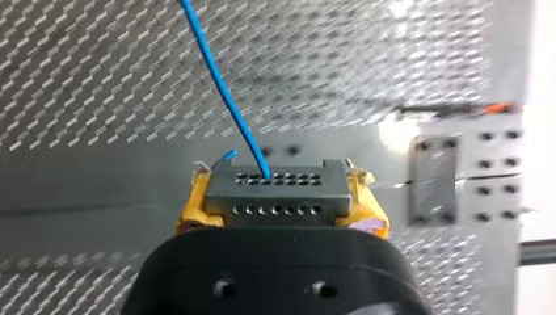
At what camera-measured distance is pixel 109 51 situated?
16.26 inches

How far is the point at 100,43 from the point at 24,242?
234 millimetres

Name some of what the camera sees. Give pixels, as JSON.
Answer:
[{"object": "grey connector", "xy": [276, 193]}]

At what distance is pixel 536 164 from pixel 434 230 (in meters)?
0.148

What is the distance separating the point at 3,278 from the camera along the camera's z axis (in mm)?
443

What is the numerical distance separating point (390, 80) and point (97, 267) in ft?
1.264

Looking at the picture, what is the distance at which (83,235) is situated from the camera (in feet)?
1.448

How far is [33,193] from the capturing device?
1.421ft

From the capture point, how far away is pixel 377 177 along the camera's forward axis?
44.7 centimetres

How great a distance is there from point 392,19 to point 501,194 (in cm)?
23.5

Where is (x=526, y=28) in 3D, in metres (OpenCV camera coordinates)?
(0.270, -0.153, 0.432)

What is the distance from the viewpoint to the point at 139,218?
44.2cm

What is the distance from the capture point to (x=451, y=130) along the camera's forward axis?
0.441 metres

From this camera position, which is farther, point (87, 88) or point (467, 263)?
point (467, 263)

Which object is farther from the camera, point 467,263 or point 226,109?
point 467,263

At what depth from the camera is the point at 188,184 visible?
0.439 metres

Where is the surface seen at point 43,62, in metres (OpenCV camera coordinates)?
(-0.245, -0.110, 0.412)
